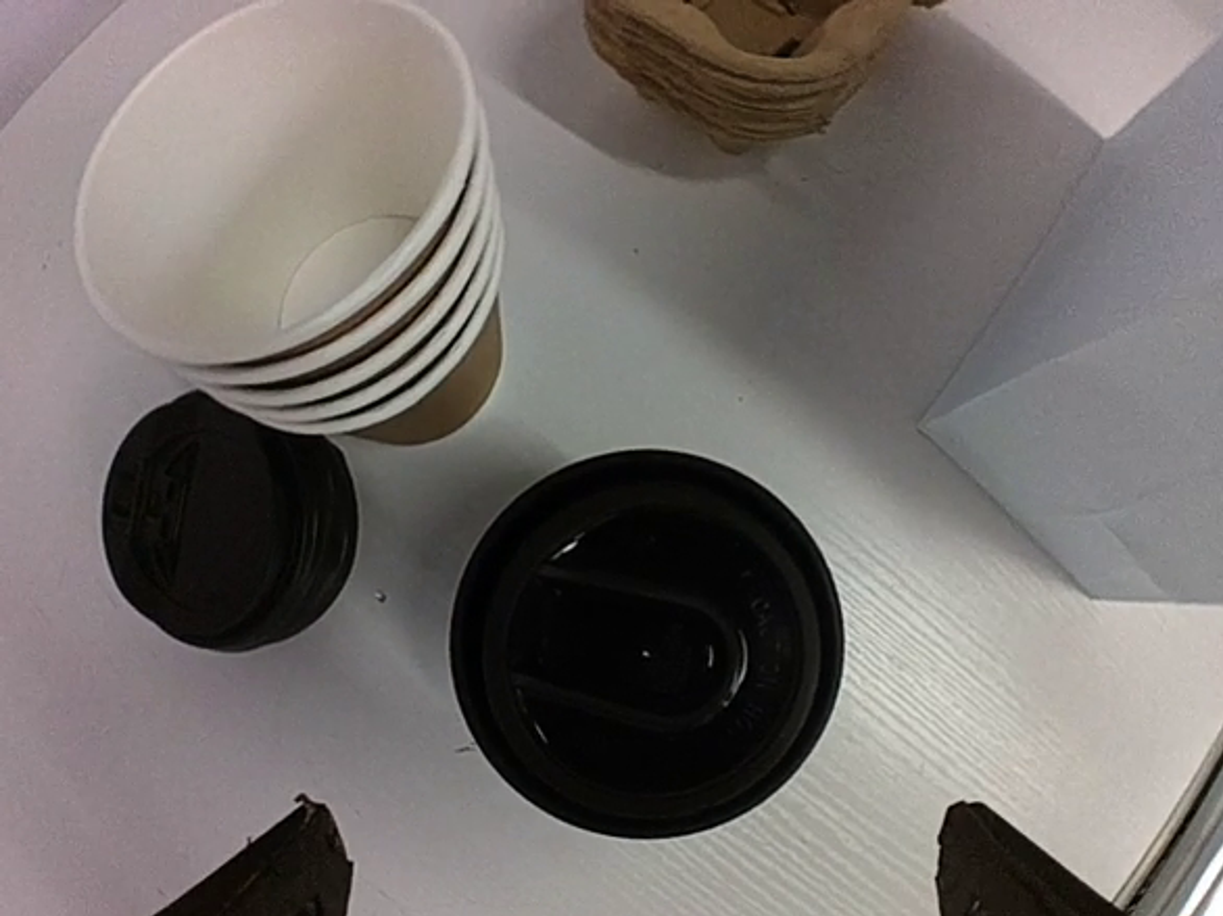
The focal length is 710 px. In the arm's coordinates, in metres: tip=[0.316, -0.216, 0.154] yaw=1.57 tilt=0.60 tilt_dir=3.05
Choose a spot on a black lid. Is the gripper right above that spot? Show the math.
Black lid: at (648, 645)
Spot straight below the gripper: (631, 776)
Gap right in the image ≈ 0.004 m
Gap up in the image ≈ 0.028 m
Image right, in the arm's axes = (cos(yaw), sin(yaw)) = (cos(1.57), sin(1.57)) = (0.001, 1.000)
Image up, in the arm's axes = (-sin(yaw), cos(yaw)) = (-1.000, 0.001)
Move = gap right × image right + gap up × image up = 0.004 × (0.001, 1.000) + 0.028 × (-1.000, 0.001) = (-0.028, 0.004) m
Goal = tip + move = (0.316, -0.216) + (-0.028, 0.004) = (0.288, -0.212) m
Length of the move = √((-0.028)² + 0.004²) = 0.028 m
Lined up (within 0.02 m)? 0.028 ≥ 0.02, so no
